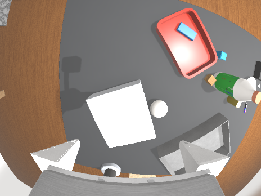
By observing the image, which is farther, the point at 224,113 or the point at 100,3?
the point at 224,113

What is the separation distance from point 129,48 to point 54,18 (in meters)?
1.236

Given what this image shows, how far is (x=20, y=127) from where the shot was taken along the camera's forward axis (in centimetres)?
146.1

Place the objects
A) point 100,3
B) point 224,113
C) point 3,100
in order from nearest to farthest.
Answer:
1. point 100,3
2. point 224,113
3. point 3,100

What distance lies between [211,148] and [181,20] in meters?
0.538

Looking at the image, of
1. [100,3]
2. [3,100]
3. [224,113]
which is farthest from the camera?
[3,100]

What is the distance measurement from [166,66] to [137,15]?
6.81 inches

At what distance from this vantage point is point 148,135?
1.155ft

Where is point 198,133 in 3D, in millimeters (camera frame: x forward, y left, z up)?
(363, -235, -126)

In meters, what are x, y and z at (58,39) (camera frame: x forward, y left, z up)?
(1.003, 0.758, 0.605)

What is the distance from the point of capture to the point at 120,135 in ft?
1.168

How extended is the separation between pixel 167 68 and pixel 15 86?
2002 mm

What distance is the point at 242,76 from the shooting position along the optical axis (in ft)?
1.057

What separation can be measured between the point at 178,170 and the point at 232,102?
389mm

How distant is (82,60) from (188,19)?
0.345 meters

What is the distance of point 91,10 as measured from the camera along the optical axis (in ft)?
0.934

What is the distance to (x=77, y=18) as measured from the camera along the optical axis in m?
0.293

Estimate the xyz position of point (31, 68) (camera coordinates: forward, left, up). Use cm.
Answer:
(111.6, 122.0, 34.6)

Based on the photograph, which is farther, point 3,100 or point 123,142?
point 3,100

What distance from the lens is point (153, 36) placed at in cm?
30.7

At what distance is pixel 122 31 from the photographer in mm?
306

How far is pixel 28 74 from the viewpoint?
1139 millimetres
